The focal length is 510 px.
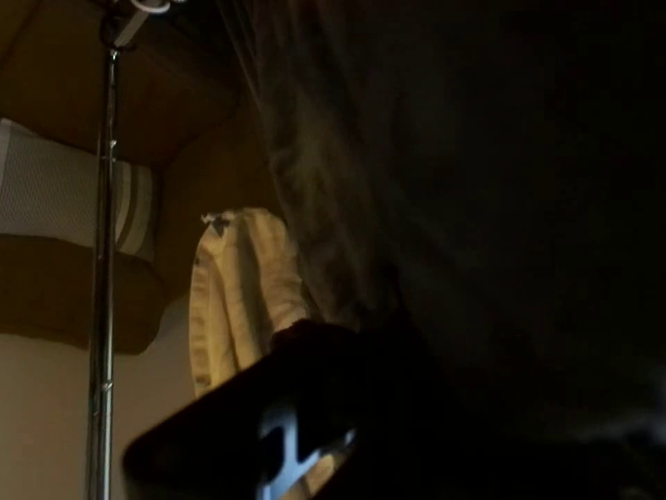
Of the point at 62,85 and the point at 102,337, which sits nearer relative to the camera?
the point at 102,337

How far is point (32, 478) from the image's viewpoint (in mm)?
1451

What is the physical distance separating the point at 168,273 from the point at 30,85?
0.616 meters

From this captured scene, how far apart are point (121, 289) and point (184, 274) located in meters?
0.186

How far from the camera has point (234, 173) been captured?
1.443 meters

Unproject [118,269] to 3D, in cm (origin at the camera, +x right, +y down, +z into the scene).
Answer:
(-63.6, 5.9, 150.3)

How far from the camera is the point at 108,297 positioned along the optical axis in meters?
0.596

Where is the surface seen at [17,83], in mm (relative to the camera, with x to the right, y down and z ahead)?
(-762, -402, 1221)

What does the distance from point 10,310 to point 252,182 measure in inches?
29.22

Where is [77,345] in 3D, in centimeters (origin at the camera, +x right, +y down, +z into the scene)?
(-75.9, 28.3, 149.8)

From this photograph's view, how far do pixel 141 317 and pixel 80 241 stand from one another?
11.31 inches

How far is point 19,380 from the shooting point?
144.7 centimetres

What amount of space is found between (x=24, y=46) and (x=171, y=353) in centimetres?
90.7

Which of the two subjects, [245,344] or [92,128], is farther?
[92,128]

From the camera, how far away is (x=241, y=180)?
1.429 meters

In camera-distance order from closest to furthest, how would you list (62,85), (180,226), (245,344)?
(245,344)
(62,85)
(180,226)

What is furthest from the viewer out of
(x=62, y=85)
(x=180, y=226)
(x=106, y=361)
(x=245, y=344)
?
(x=180, y=226)

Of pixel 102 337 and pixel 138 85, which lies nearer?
pixel 102 337

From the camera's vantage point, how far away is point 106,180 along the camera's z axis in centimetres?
66.6

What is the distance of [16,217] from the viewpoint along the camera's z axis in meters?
1.302

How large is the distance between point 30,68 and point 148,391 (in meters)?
0.958

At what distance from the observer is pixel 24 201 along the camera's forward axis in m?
1.306

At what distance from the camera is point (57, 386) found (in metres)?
1.513
